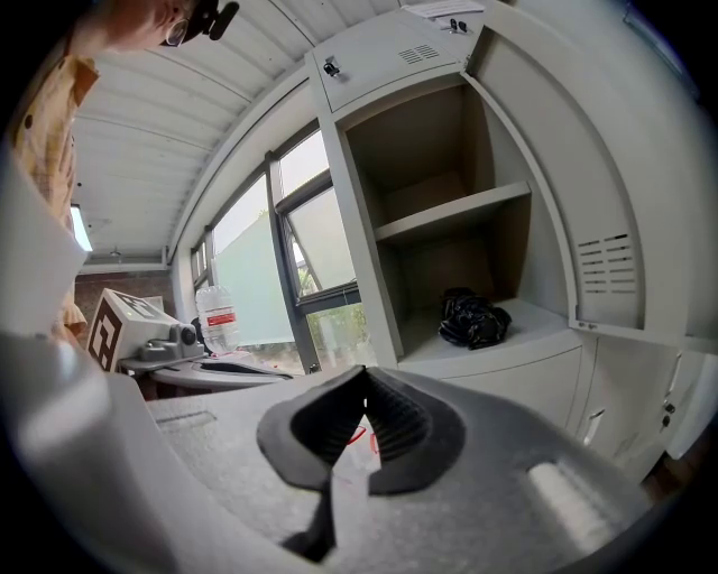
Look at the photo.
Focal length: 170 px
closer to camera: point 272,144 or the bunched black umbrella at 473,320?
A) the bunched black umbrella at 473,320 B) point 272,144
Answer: A) the bunched black umbrella at 473,320
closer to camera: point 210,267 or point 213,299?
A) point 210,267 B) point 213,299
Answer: B) point 213,299
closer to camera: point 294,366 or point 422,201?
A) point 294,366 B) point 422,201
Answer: B) point 422,201
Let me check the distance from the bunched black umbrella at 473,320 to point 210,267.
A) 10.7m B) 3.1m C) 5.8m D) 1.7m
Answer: B) 3.1m
